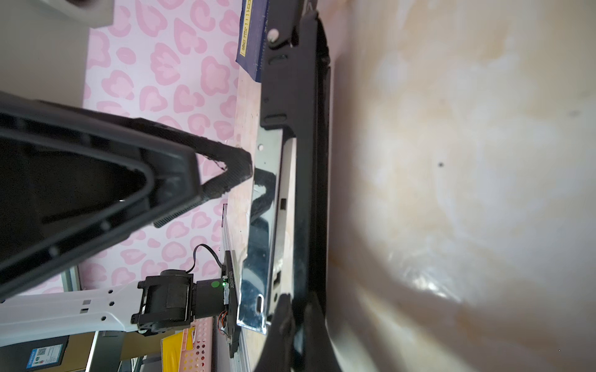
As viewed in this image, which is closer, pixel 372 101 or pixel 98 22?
pixel 372 101

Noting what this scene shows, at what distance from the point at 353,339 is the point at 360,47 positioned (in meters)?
0.125

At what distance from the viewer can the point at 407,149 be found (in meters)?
0.071

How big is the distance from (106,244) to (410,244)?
0.329 feet

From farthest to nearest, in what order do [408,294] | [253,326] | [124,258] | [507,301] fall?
[124,258], [253,326], [408,294], [507,301]

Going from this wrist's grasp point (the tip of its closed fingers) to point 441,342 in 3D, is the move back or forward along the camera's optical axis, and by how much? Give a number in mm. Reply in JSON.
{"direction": "back", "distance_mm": 33}

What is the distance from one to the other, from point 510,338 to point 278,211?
84 mm

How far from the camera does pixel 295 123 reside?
9.0 centimetres

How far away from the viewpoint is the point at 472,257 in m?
0.054

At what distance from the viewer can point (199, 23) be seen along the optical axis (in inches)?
20.72

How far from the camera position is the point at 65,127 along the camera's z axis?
0.062 meters

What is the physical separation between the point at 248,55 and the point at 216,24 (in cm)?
33.6

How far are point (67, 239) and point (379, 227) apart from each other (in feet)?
0.350

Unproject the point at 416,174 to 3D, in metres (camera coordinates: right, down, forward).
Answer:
(0.039, -0.003, 0.068)

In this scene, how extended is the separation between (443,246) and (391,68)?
0.061 meters

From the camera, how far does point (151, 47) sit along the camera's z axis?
1.675 feet

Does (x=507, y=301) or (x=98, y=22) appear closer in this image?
(x=507, y=301)

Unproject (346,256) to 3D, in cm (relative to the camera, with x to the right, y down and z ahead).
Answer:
(2.4, 3.2, 10.2)

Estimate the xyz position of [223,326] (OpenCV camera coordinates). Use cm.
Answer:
(-13.9, 24.8, 39.4)

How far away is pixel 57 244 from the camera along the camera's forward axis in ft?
0.213

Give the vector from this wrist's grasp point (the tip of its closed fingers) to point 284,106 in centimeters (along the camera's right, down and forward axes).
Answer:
(-0.5, -8.4, 0.0)

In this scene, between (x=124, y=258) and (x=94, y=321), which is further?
(x=124, y=258)

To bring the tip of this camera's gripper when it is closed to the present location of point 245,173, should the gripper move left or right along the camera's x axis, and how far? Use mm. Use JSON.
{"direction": "left", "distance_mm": 30}

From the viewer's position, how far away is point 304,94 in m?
0.088

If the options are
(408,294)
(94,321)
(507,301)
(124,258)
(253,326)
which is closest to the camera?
(507,301)

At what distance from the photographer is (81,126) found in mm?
62

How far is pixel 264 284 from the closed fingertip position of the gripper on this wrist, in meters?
0.017
